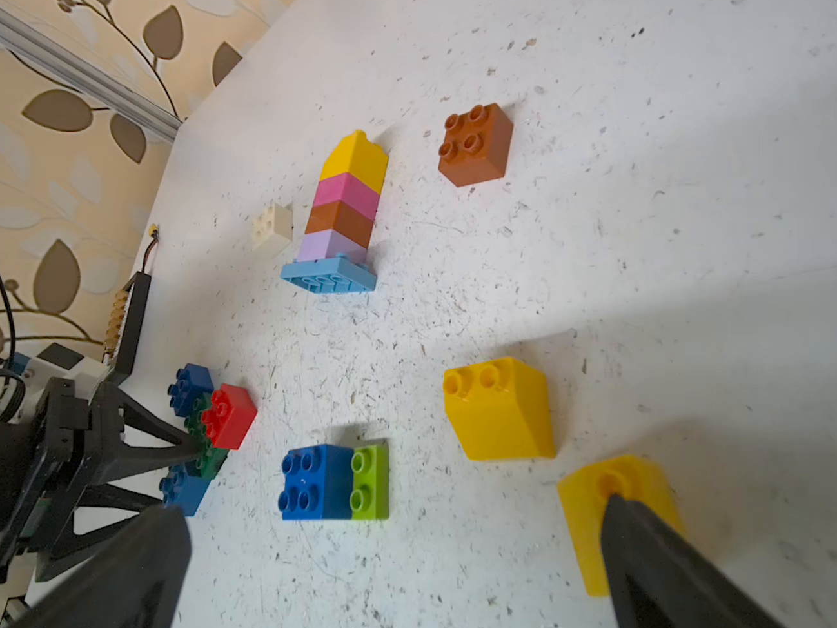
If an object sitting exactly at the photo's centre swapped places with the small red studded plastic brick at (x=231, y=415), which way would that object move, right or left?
left

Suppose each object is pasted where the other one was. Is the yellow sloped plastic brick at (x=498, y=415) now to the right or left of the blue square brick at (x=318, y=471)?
left

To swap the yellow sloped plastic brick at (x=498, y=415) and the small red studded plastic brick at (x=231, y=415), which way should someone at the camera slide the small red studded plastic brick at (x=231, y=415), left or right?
right

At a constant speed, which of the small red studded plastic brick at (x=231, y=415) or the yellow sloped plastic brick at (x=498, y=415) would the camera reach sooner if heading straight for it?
the yellow sloped plastic brick

